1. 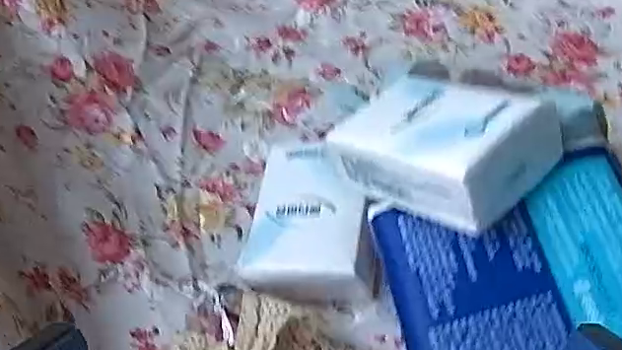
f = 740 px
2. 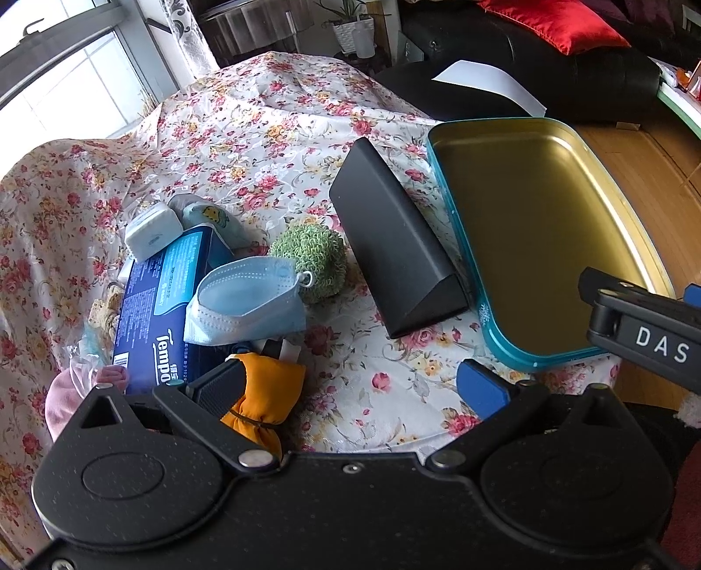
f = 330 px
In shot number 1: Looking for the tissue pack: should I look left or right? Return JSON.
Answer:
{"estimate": "right"}
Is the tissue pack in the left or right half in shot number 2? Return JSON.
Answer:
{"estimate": "left"}
